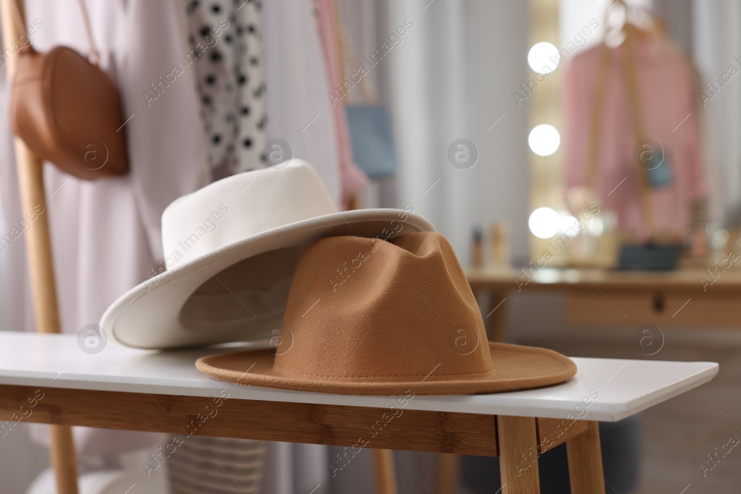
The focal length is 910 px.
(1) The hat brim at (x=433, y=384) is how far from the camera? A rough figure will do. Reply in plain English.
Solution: The hat brim at (x=433, y=384) sits about 77 cm away.
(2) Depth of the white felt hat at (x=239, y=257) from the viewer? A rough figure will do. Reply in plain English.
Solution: The depth is 90 cm.
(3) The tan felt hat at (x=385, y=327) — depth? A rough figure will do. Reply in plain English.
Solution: I'd estimate 80 cm.
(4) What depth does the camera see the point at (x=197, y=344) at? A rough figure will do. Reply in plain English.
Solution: Somewhere near 110 cm.
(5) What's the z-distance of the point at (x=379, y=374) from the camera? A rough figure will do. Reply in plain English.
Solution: Depth: 80 cm.
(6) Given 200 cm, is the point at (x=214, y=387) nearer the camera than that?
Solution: yes
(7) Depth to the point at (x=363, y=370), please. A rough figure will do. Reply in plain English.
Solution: 80 cm from the camera.
